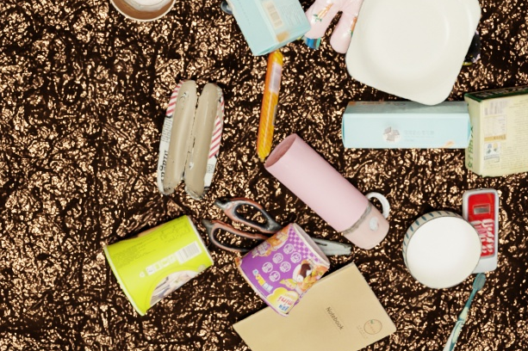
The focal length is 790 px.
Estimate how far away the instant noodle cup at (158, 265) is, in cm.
110.6
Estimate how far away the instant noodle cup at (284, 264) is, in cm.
112.2
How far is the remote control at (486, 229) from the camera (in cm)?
121.9
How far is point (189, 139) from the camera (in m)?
1.03
